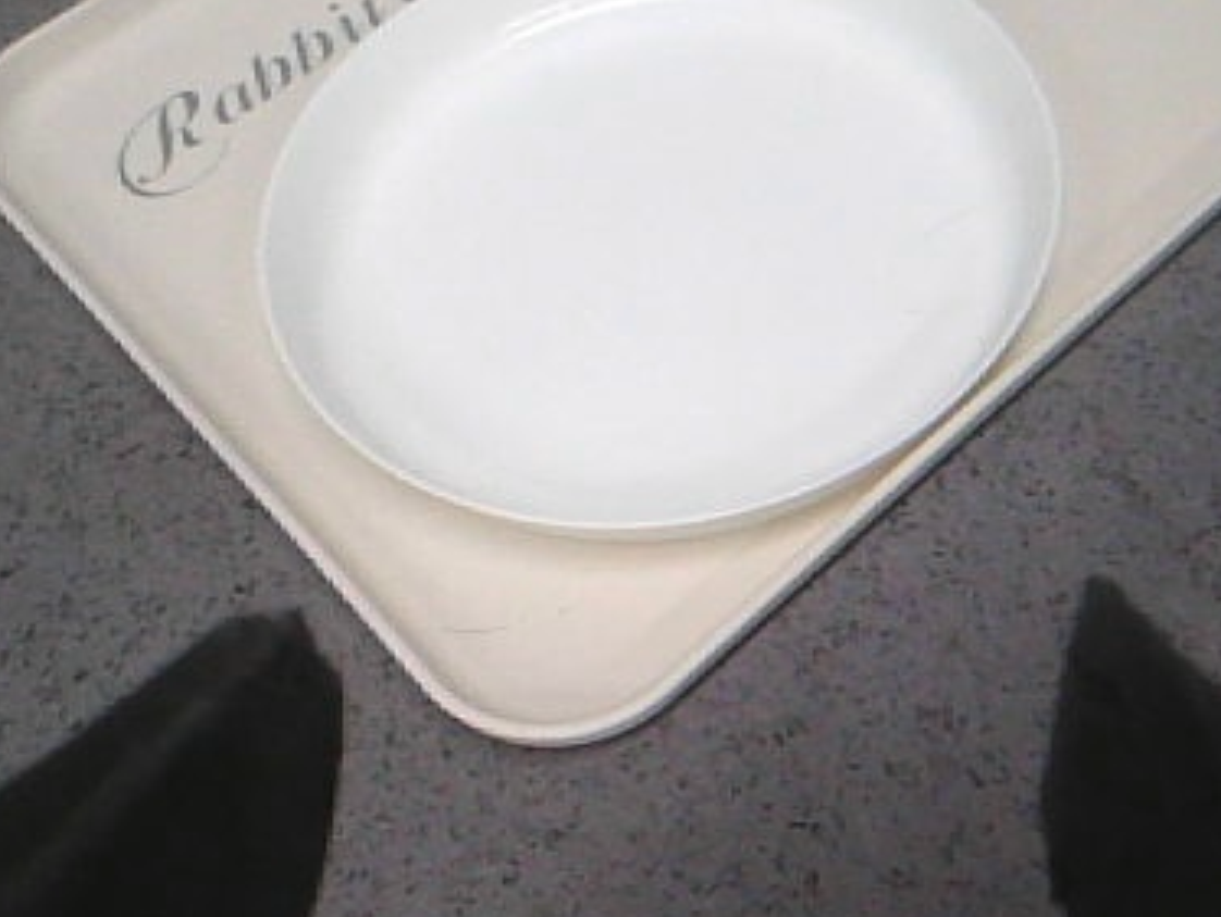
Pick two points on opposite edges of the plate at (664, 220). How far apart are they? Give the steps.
Physical size ≈ 18.1 cm
Opposite edges: (262, 226), (1056, 226)
Size in pixels = 1056 - 262 = 794 px
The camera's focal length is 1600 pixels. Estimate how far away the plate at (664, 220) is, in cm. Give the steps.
Depth = focal length * physical size / size in pixels = 1600 * 18.1 / 794 = 36.5 cm
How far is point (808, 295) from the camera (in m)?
0.36
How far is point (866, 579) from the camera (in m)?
0.33
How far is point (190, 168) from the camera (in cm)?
41.4
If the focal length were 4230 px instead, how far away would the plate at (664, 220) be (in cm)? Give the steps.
Depth = focal length * physical size / size in pixels = 4230 * 18.1 / 794 = 96.4 cm
